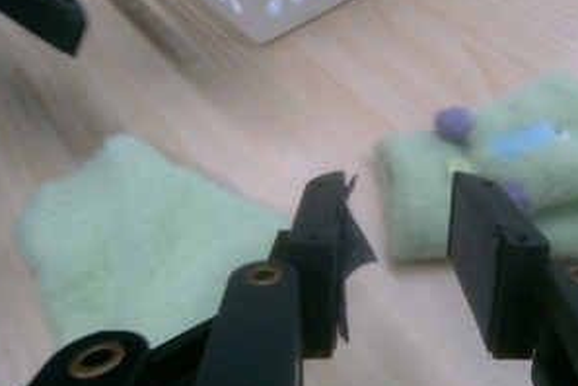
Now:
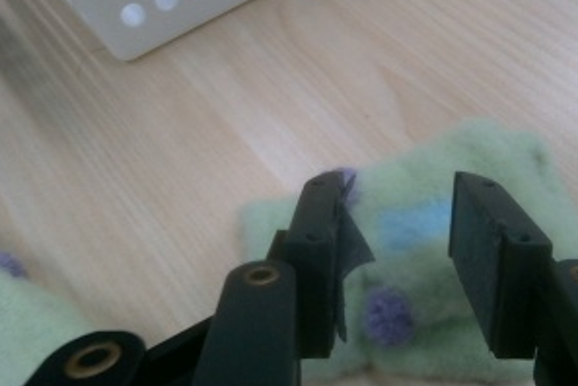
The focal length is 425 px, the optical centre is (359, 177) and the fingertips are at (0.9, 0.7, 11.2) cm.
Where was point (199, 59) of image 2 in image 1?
[317, 42]
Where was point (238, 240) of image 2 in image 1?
[371, 168]
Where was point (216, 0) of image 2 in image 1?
out of view
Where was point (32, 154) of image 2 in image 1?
[200, 112]
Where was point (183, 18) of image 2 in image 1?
[306, 10]
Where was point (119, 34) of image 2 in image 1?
[263, 20]
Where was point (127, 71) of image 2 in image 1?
[262, 51]
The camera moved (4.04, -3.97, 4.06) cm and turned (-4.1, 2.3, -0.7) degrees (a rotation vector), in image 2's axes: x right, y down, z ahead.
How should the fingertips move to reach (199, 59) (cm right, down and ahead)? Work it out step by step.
In image 1: (317, 42)
Lens distortion: small
Corrected for the turn = (317, 42) rotated by (4.1, -2.3, 0.7) degrees = (300, 6)
Shift in x = 300 − 199 = 101 px
Pixels from centre = 300 − 359 = -59 px
Depth = (focal length × move right − pixels from centre × move ahead) ÷ shift = (425 × 4.04 − (-59) × 4.06) ÷ 101 = (1717 − (-239.54)) ÷ 101 = 1956.54 ÷ 101 = 19.4 cm
Right of the camera = (x − centre x) × depth ÷ focal length = (199 − 359) × 19.4 ÷ 425 = -7.3 cm
Down from the camera = (y − centre y) × depth ÷ focal length = (59 − 177) × 19.4 ÷ 425 = -5.4 cm
Offset = (right, down, depth) − fingertips = (-7.3, -5.4, 19.4) − (0.9, 0.7, 11.2) = (-8.2, -6.1, 8.2) cm
Is that point where the fingertips would close? no
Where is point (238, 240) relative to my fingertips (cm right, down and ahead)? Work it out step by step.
In image 1: (371, 168)
Lens distortion: small
Corrected for the turn = (371, 168) rotated by (4.1, -2.3, 0.7) degrees = (354, 138)
Shift in x = 354 − 238 = 116 px
Pixels from centre = 354 − 359 = -5 px
Depth = (focal length × move right − pixels from centre × move ahead) ÷ shift = (425 × 4.04 − (-5) × 4.06) ÷ 116 = (1717 − (-20.3)) ÷ 116 = 1737.3 ÷ 116 = 15.0 cm
Right of the camera = (x − centre x) × depth ÷ focal length = (238 − 359) × 15.0 ÷ 425 = -4.3 cm
Down from the camera = (y − centre y) × depth ÷ focal length = (240 − 177) × 15.0 ÷ 425 = 2.2 cm
Offset = (right, down, depth) − fingertips = (-4.3, 2.2, 15.0) − (0.9, 0.7, 11.2) = (-5.2, 1.5, 3.8) cm
Is that point where the fingertips would close? no
